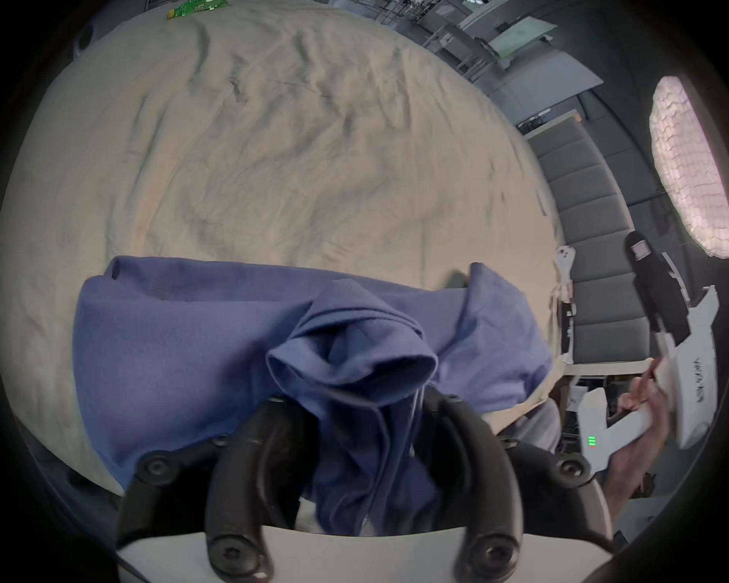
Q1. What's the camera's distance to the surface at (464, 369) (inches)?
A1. Approximately 6.1 in.

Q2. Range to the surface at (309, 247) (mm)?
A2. About 131 mm.

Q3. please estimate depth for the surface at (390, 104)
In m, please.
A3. Approximately 0.195 m.

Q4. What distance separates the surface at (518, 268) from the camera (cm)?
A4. The depth is 29.7 cm.

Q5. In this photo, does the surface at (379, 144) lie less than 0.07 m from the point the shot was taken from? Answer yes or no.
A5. No

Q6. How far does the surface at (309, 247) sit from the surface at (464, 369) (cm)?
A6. Best guess: 14.7 cm.

